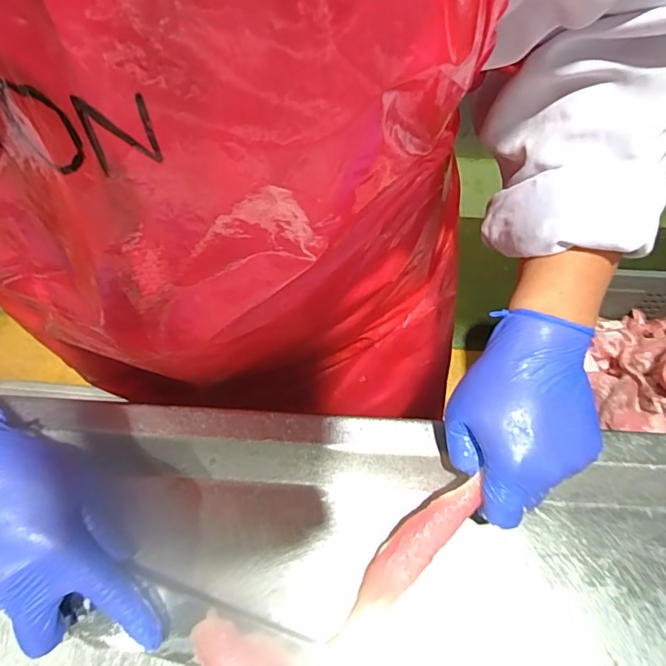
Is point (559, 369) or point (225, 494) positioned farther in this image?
point (225, 494)

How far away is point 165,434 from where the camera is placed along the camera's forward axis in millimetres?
359

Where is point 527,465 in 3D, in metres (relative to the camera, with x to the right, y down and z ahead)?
(0.119, 0.081, 0.292)

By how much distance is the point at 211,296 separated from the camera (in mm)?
258

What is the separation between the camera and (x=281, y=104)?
0.532 feet

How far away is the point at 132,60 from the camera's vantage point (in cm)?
14.5

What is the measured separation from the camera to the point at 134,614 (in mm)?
293

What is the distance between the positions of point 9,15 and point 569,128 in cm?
29.2

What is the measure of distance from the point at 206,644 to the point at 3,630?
5.48 inches

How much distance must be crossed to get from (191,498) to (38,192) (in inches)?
9.45

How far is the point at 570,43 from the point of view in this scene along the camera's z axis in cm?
28.3

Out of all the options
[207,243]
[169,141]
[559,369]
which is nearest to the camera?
[169,141]

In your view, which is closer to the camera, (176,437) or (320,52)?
(320,52)

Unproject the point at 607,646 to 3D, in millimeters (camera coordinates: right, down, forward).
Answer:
(178, 203, 309)

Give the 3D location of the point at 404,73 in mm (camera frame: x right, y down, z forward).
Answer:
(25, -89, 165)

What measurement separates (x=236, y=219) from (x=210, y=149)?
0.04 m

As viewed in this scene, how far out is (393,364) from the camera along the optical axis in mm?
536

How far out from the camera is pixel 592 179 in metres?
0.29

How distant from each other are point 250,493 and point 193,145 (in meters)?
0.27

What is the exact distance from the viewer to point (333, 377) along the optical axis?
507 millimetres

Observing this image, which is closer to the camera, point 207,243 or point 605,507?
point 207,243

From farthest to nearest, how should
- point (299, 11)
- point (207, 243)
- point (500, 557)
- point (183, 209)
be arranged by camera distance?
point (500, 557) → point (207, 243) → point (183, 209) → point (299, 11)

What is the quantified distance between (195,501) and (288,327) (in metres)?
0.15
